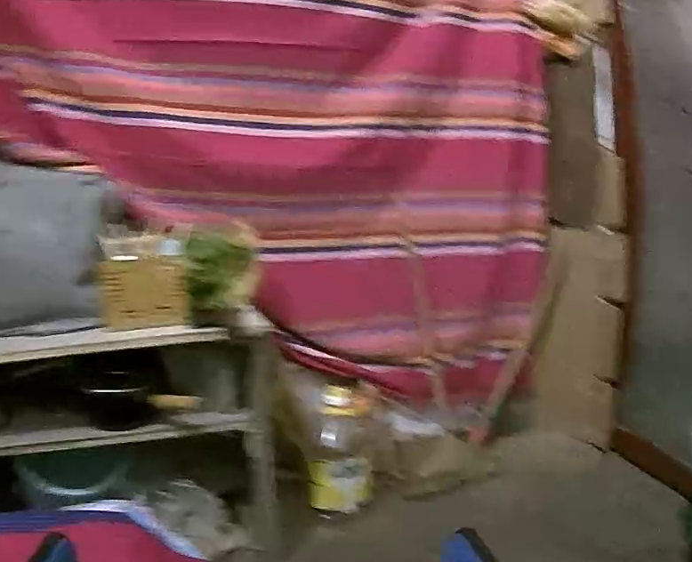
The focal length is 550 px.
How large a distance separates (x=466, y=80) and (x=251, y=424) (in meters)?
1.168

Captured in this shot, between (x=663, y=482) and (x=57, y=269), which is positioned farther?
(x=663, y=482)

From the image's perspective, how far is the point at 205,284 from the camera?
1.089 metres

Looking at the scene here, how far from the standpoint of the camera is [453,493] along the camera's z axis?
4.607 feet

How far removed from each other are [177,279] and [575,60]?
1456mm

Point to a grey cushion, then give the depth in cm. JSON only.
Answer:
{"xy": [7, 246], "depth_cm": 88.9}

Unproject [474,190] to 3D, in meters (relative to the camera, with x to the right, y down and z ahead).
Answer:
(0.385, -0.276, 1.602)

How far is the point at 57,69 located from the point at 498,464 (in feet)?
5.311

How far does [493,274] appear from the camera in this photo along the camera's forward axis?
1656 millimetres

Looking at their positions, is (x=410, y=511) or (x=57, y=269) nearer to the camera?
(x=57, y=269)

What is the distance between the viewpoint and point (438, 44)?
4.859 ft

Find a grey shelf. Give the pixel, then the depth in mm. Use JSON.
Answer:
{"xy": [68, 345], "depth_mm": 872}

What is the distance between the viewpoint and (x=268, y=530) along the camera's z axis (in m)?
1.050

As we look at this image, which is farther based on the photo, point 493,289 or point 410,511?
point 493,289

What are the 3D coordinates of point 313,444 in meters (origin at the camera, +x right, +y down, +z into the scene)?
(-0.074, 0.391, 1.281)

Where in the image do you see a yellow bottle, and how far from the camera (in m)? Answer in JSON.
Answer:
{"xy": [338, 451], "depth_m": 1.258}

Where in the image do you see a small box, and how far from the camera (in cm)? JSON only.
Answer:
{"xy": [142, 288], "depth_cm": 95.9}

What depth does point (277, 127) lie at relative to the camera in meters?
1.353

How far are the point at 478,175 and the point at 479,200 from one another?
75 mm

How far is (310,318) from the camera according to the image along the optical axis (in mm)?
1463

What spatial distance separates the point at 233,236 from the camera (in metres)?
1.178
